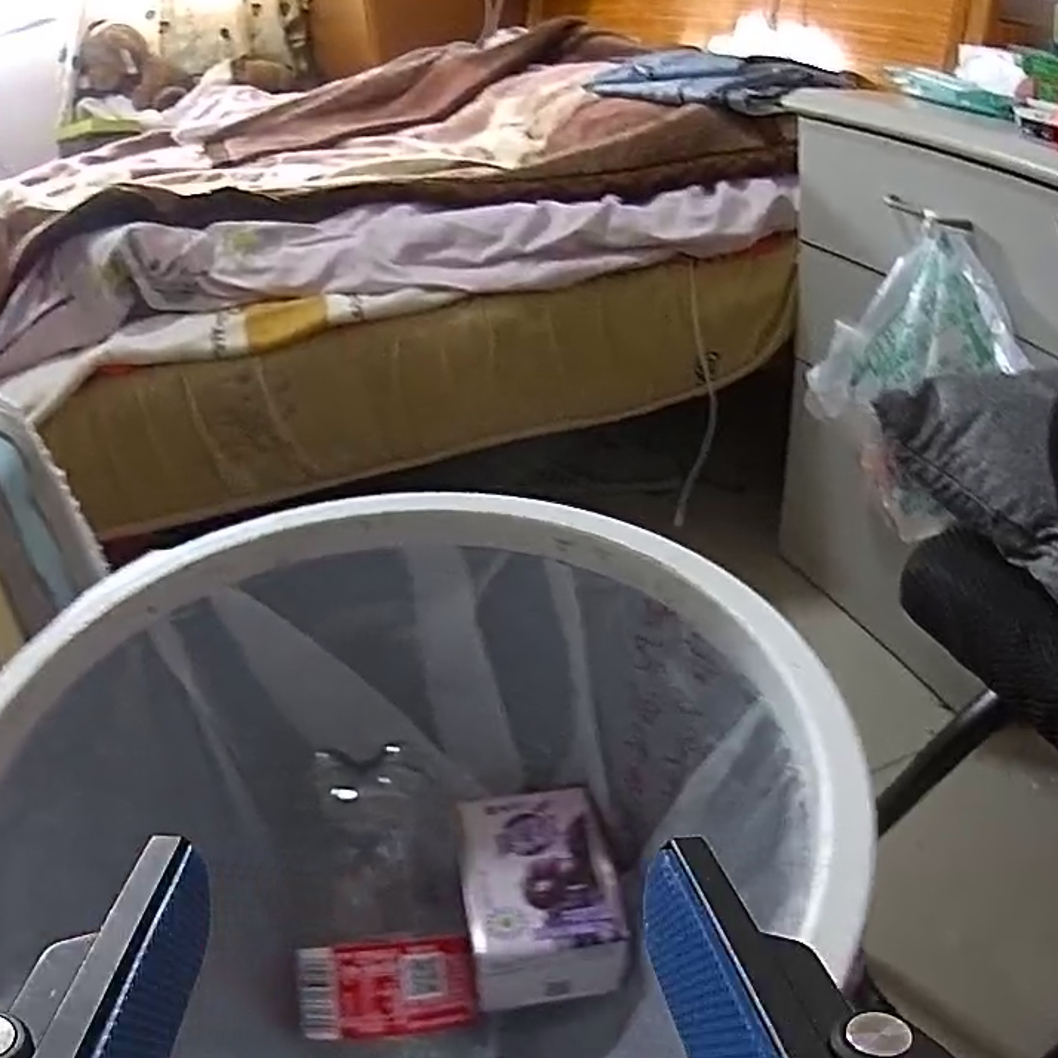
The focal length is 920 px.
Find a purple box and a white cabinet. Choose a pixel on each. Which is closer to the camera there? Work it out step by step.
Purple box: pixel (535, 903), depth: about 28.9 cm
White cabinet: pixel (1005, 240), depth: about 57.4 cm
Compare the depths: 28.9 < 57.4
Closer: purple box
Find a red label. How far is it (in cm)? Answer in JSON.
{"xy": [380, 983], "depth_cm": 27.0}
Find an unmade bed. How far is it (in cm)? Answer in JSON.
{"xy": [291, 240], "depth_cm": 87.4}
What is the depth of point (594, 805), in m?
0.32
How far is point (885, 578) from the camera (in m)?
0.88
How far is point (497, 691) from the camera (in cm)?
31.9
